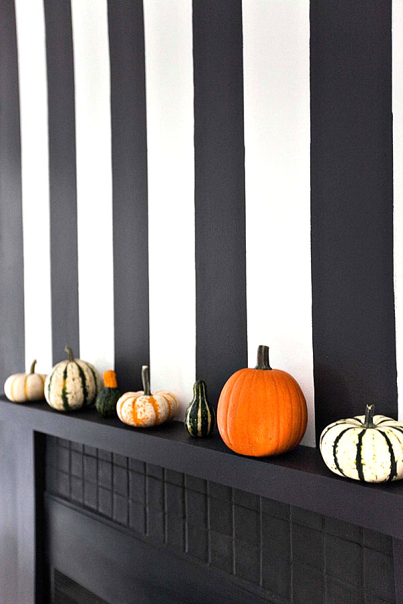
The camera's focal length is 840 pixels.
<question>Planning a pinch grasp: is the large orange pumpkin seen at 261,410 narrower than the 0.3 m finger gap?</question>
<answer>Yes</answer>
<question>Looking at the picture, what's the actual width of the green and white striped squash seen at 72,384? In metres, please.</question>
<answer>0.12 m</answer>
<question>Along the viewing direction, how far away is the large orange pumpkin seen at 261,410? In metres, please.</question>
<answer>1.48 m</answer>
